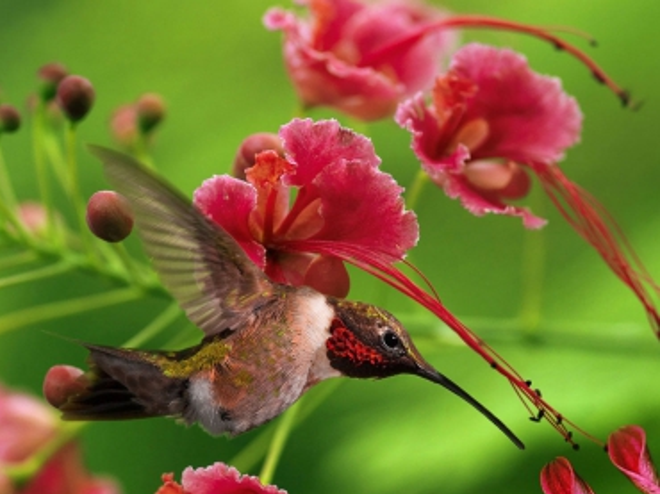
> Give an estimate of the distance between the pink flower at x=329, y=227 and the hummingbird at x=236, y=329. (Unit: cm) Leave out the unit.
3.6
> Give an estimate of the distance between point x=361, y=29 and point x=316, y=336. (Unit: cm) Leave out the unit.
14.7
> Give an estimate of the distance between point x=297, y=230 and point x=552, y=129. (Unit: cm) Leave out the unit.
7.1
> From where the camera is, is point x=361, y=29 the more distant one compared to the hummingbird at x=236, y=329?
Yes.
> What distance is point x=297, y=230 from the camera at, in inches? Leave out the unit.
13.7
